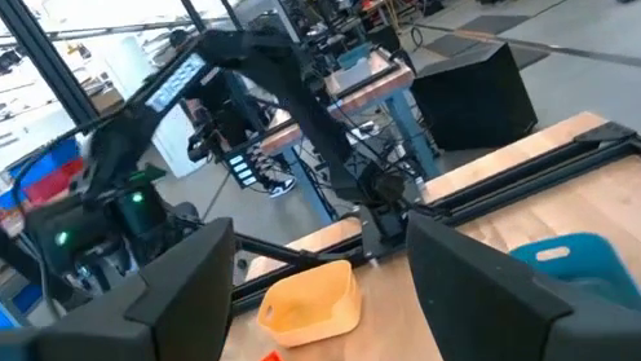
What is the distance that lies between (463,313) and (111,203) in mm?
443

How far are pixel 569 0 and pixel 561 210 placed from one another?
16.032ft

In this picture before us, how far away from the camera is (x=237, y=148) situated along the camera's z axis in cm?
206.6

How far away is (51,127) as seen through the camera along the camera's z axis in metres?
4.04

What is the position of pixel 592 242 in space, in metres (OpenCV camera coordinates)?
(0.289, 0.066, 0.470)

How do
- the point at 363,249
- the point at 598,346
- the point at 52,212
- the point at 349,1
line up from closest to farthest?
the point at 598,346 → the point at 52,212 → the point at 363,249 → the point at 349,1

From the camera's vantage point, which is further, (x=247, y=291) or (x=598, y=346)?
(x=247, y=291)

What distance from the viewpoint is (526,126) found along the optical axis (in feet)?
8.17

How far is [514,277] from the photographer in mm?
74

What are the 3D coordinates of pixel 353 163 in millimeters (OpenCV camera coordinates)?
(50, -27, 664)

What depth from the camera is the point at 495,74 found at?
2.36 metres

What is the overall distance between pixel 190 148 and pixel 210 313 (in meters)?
1.94

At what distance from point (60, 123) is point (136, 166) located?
4.48 m

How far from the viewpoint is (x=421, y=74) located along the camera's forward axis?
8.737ft

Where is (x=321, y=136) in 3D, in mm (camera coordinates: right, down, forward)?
(0, -67, 630)

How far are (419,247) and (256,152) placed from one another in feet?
6.50

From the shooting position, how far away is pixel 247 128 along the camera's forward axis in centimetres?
211.3

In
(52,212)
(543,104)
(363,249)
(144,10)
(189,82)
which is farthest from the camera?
(144,10)

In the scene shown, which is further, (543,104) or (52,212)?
(543,104)

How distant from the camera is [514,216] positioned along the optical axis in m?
0.65

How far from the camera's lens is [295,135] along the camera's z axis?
1.97 metres

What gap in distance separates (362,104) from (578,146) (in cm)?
125.1

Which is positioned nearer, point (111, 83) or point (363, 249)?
point (363, 249)
